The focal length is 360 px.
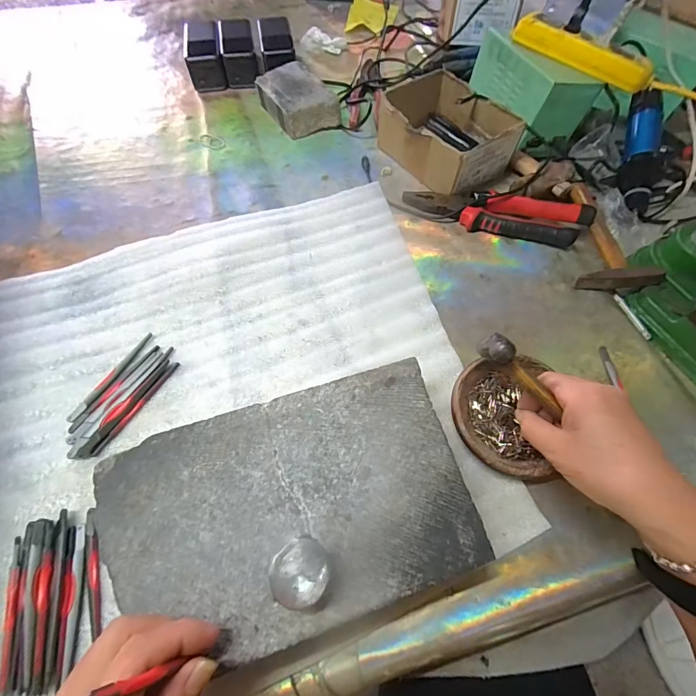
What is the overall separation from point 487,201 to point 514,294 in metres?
0.136

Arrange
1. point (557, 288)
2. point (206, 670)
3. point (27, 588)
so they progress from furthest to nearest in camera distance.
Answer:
point (557, 288) > point (27, 588) > point (206, 670)

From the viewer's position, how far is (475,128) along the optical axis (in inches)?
20.43

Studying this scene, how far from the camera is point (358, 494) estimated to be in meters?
0.251

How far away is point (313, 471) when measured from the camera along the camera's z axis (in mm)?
257

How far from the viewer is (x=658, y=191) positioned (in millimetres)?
530

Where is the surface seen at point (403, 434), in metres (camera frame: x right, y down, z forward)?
(0.042, 0.064, 0.271)

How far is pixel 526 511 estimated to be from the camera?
29.9 centimetres

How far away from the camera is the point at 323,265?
42.2 centimetres

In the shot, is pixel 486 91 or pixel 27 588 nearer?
pixel 27 588

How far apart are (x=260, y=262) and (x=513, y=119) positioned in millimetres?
381

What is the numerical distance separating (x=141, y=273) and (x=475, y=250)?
1.276ft

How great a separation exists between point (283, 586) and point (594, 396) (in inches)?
9.42

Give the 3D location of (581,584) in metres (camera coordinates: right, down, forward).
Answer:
(0.179, 0.181, 0.277)

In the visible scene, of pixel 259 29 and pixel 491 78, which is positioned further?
pixel 259 29

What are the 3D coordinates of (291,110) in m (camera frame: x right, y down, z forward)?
(-0.082, -0.342, 0.522)

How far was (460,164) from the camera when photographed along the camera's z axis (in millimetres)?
434

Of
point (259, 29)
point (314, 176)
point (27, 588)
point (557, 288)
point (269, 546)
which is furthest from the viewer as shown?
point (259, 29)

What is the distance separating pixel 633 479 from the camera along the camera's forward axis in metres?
0.228

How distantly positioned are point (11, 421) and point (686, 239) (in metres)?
0.705

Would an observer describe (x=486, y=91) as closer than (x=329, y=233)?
No

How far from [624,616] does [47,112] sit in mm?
987

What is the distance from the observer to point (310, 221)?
45.3 cm
